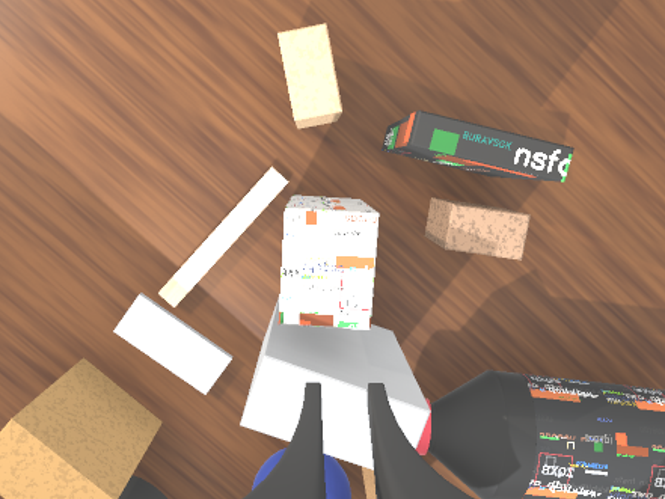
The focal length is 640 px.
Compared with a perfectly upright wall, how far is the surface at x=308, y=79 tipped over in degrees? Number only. 90
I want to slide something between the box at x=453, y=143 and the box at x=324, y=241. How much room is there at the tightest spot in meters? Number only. 0.030
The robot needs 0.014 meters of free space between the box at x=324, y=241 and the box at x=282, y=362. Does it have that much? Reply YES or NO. NO.
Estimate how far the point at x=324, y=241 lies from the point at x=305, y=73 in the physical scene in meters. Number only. 0.081
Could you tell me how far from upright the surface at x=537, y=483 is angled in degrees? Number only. 74
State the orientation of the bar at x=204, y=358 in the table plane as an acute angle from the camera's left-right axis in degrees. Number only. 36
